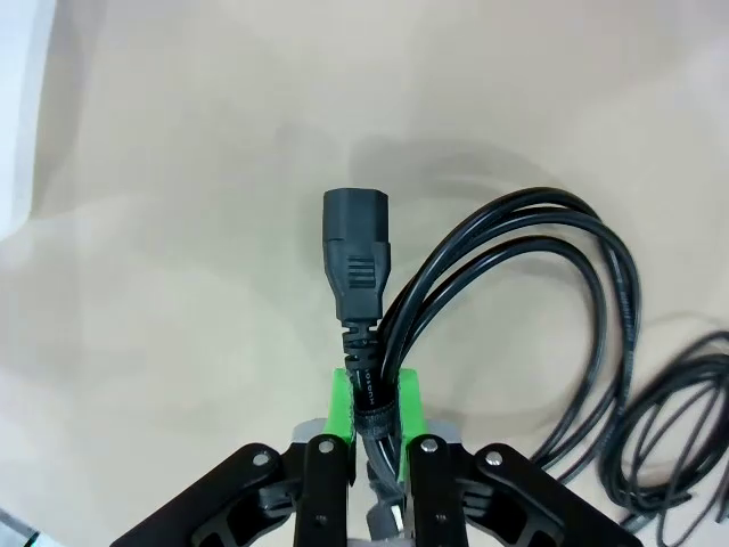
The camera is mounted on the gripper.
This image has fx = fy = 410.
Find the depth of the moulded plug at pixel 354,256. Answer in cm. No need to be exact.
About 13 centimeters.

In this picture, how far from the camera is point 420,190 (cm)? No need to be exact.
About 17 centimeters.

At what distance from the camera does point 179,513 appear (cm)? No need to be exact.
About 8 centimeters.

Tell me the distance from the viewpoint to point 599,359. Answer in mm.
About 186 millimeters.

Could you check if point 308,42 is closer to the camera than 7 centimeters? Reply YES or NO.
NO.

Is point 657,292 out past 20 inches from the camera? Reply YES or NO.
NO.

